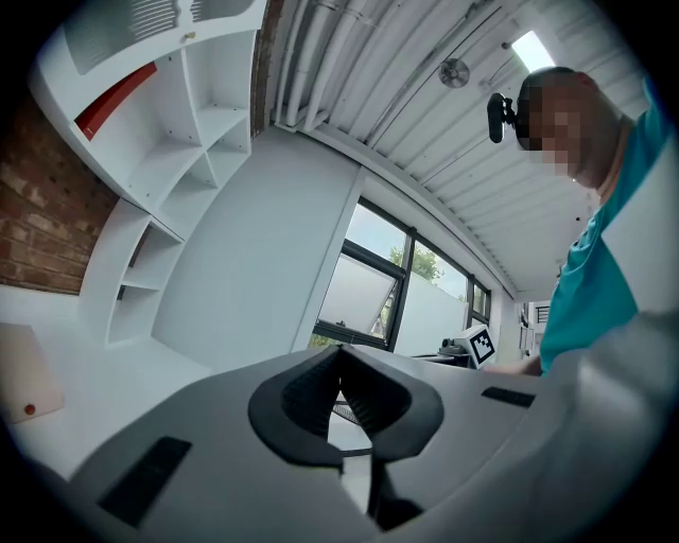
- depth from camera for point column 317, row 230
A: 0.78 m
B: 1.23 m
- B
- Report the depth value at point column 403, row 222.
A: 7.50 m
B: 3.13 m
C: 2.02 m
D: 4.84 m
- C
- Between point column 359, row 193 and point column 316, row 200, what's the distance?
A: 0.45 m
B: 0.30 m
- A
